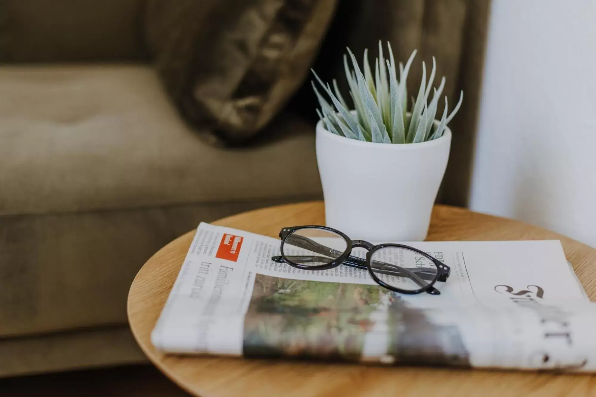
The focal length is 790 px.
Now find how far the black eyeglass frame seen at (x=359, y=261) is from the white ceramic plant pot seen at (x=379, y=185).
(a) 5 centimeters (b) 7 centimeters (c) 11 centimeters (d) 16 centimeters
Answer: b
What distance separates the black eyeglass frame seen at (x=359, y=261) from the camera?
(a) 65 centimeters (b) 25 centimeters (c) 16 centimeters (d) 40 centimeters
Answer: a
How far off is the succulent plant seen at (x=383, y=103) from whoever took this picture?
(a) 131 centimeters (b) 72 centimeters
Answer: b
From this vantage point, how far off is the eyeglasses seen at (x=377, y=261)?
(a) 11 centimeters (b) 65 centimeters (c) 36 centimeters (d) 20 centimeters
Answer: b
How far is the potted plant seen at (x=382, y=151) away from the succulent plant seen at (x=383, y=103)?
(a) 12 centimeters (b) 7 centimeters
Answer: b
Depth estimate for the potted plant seen at (x=382, y=151), please.
(a) 125 centimeters (b) 67 centimeters
Answer: b
what depth is the white ceramic plant pot seen at (x=379, y=185) at
(a) 148 centimeters (b) 68 centimeters
Answer: b
